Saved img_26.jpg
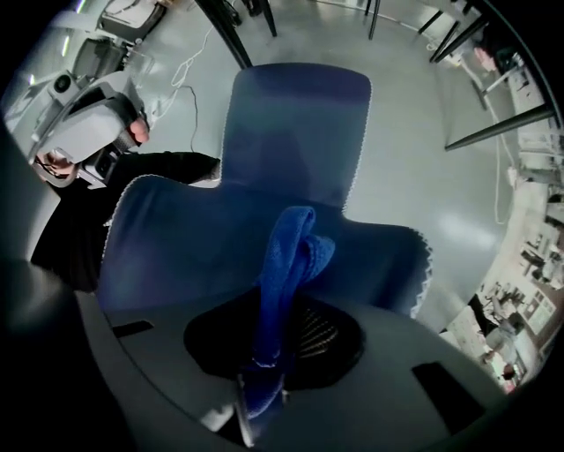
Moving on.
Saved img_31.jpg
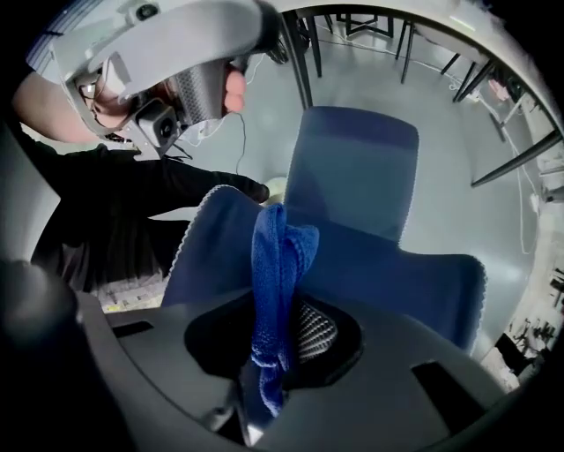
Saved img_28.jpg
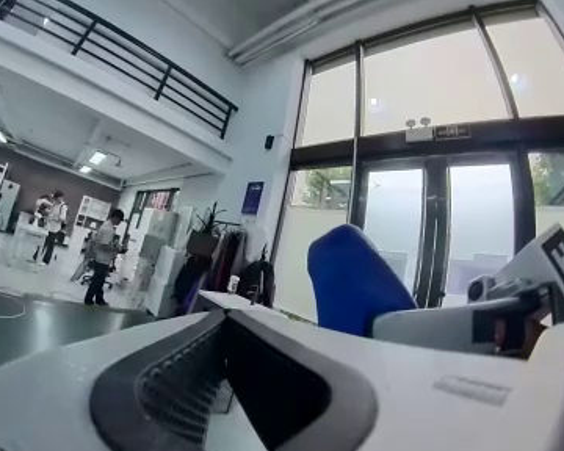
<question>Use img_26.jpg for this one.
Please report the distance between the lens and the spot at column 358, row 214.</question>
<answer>74.1cm.</answer>
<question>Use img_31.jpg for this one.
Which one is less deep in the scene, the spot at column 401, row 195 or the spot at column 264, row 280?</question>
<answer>The spot at column 264, row 280.</answer>
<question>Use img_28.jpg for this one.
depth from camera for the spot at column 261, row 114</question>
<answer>348.2cm.</answer>
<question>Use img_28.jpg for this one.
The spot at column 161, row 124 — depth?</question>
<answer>269.7cm.</answer>
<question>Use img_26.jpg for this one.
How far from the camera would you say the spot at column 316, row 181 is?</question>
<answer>32.3cm.</answer>
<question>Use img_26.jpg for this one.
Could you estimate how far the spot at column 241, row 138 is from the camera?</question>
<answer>32.9cm.</answer>
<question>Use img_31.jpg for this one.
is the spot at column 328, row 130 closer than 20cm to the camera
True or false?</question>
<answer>False.</answer>
